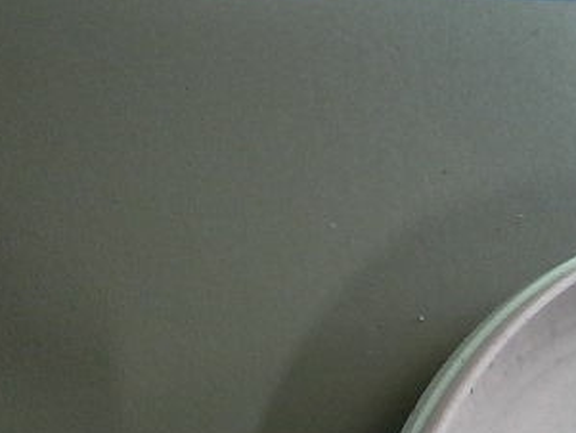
> I want to know how far point [196, 432] is from the camera. Measure in centimetres.
roughly 23.4 cm
> What is the depth value of point [498, 409] (centimetres)?
roughly 25.4 cm
> How far is point [213, 127] from where the picture was taken (centimetres)?
roughly 23.9 cm
> Need depth of point [456, 326] from the camera. Measure in centimetres.
roughly 26.3 cm
> Q: distance between point [456, 326] and point [171, 296] (centimetres)?
roughly 8.7 cm
> In the actual world, point [498, 409] is how far from point [213, 127] (centimetres)?
roughly 11.4 cm
> Looking at this photo, what's the depth of point [12, 25] (centimetres)?
roughly 22.2 cm
> How far away from the viewer does point [171, 296] sit (centimetres)?
roughly 23.3 cm
